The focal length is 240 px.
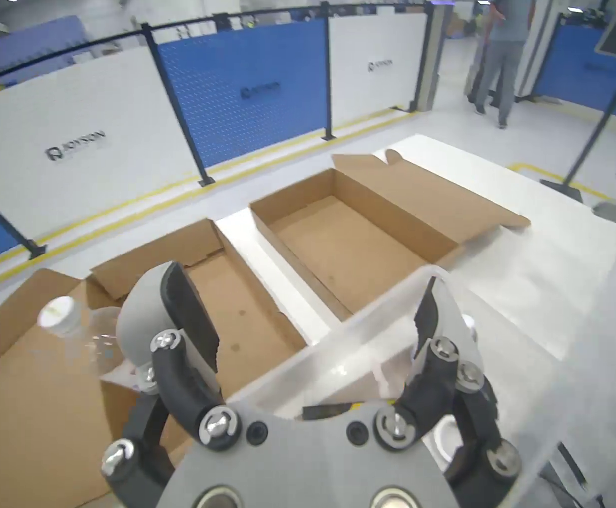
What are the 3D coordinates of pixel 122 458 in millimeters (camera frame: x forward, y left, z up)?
(60, 53, -58)

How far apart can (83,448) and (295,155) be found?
253.5 cm

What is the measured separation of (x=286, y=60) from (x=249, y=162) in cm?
92.4

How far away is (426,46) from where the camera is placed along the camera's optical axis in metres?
2.669

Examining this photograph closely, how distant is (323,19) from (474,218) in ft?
8.260

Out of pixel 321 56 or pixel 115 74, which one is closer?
pixel 115 74

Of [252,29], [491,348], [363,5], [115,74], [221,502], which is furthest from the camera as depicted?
[363,5]

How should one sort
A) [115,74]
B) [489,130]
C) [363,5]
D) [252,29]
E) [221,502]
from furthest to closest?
[489,130], [363,5], [252,29], [115,74], [221,502]

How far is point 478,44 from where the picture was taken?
120.81 inches

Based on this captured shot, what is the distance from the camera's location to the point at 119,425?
0.758 feet

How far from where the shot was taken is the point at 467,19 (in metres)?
3.002

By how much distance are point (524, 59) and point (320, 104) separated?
117.56 inches

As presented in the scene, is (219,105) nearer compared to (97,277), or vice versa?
(97,277)

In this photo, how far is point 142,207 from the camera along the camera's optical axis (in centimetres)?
198.0

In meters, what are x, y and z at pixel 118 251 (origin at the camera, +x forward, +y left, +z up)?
(1.672, 1.374, 0.019)

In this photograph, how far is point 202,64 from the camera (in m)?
1.758

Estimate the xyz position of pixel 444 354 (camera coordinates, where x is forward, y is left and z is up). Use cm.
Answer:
(7.9, -4.7, -3.4)

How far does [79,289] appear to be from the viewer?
1.138 feet

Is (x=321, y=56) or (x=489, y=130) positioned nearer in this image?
(x=321, y=56)

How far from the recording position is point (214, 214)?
1877mm

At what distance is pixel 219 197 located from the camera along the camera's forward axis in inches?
79.79

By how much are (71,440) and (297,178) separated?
2122 millimetres

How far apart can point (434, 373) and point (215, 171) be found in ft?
8.334
